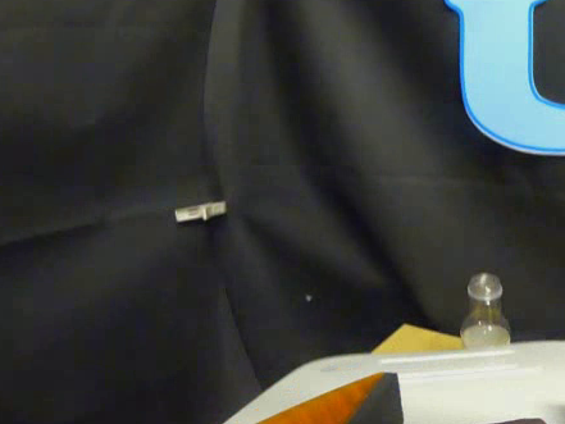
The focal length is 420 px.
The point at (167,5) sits 723 millimetres from the camera.
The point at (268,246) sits 842 millimetres from the camera.
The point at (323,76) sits 686 millimetres from the camera.
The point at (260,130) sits 797 millimetres from the camera.
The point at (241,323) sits 900 millimetres from the camera.
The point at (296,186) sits 777 millimetres from the camera.
